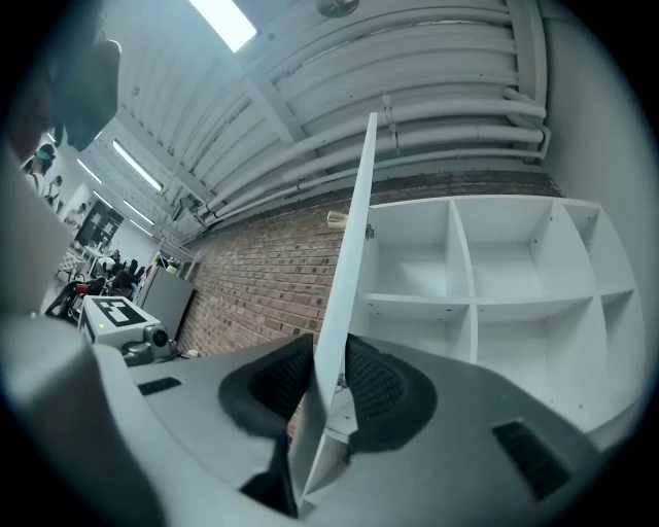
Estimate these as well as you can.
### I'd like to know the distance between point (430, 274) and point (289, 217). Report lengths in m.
1.129 m.

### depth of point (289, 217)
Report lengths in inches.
50.4 in.

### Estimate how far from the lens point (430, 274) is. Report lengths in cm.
52.1 cm.

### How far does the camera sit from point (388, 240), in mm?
618 mm.

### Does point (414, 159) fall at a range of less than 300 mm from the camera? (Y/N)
N.

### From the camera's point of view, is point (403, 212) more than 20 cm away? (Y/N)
Y.

